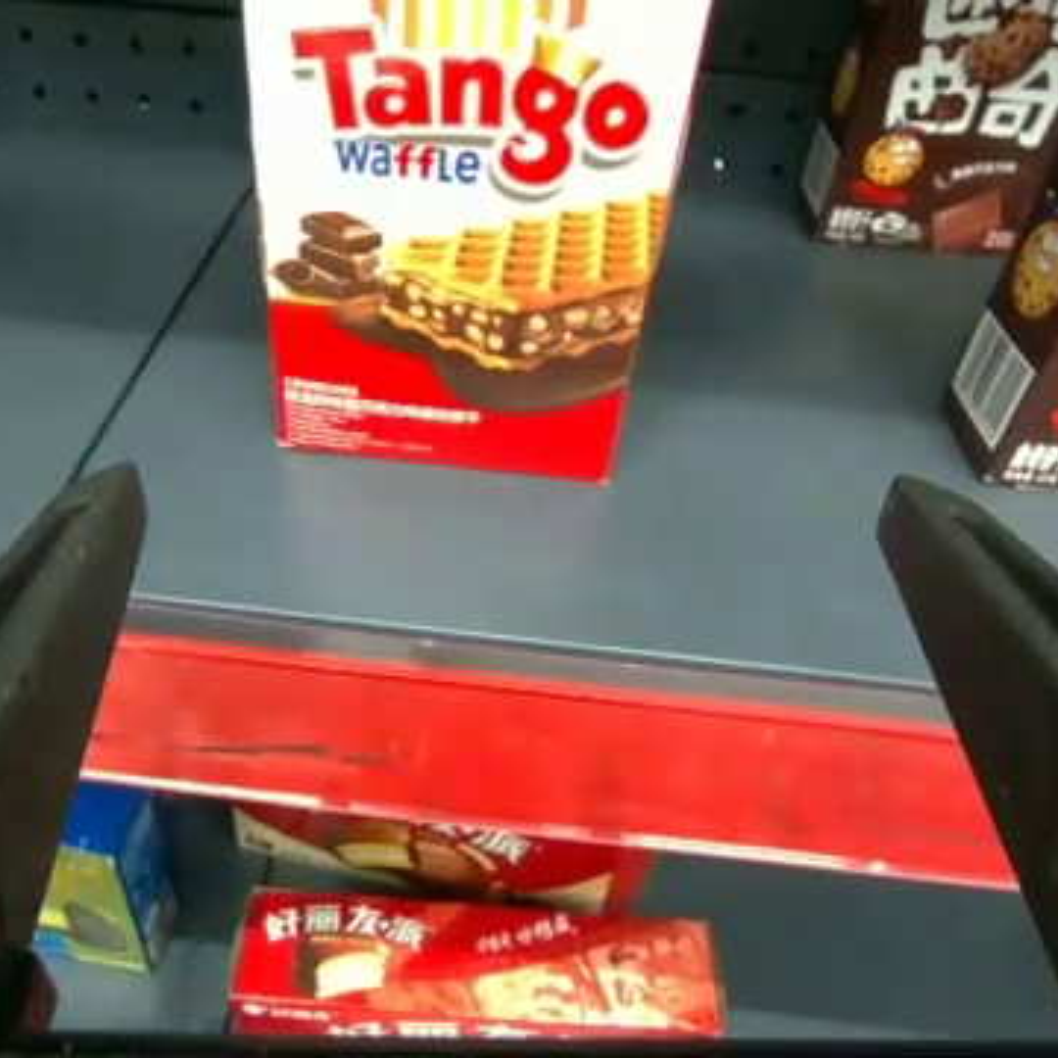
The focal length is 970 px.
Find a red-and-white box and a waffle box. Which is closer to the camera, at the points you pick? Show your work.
Red-and-white box: at (354, 965), depth ≈ 47.7 cm
Waffle box: at (471, 121), depth ≈ 21.1 cm
Comparison: 21.1 < 47.7
Closer: waffle box
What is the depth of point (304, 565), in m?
0.247
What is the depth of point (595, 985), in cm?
47.0
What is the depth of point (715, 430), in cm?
29.5
